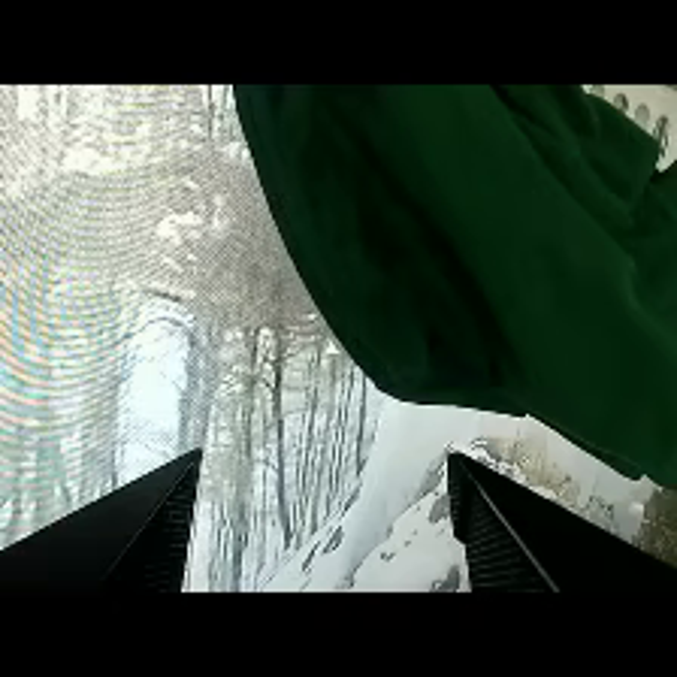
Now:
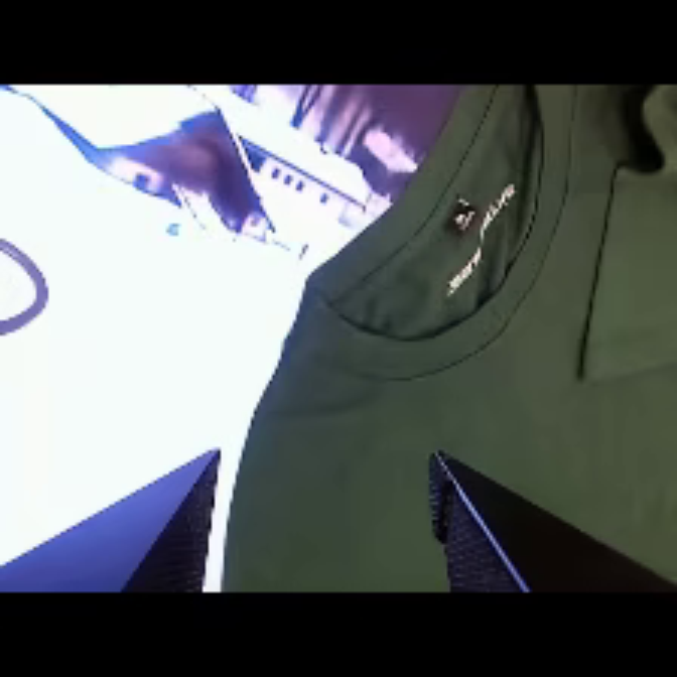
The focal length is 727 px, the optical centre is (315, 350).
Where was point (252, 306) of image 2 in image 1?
out of view
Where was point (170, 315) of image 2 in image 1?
out of view
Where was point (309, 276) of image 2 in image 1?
out of view
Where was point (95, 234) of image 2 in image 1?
out of view
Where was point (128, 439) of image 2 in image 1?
out of view
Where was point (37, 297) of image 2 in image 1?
out of view
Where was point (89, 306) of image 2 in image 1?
out of view
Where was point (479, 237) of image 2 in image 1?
out of view
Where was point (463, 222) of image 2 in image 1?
out of view
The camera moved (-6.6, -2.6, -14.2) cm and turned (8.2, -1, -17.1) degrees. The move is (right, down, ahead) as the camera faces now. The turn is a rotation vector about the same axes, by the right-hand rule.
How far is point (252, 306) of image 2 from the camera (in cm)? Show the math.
Match in image 1: out of view, so can't triangulate
Depth ≈ 31.1 cm
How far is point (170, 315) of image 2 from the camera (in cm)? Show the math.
Match in image 1: out of view, so can't triangulate
Depth ≈ 29.8 cm
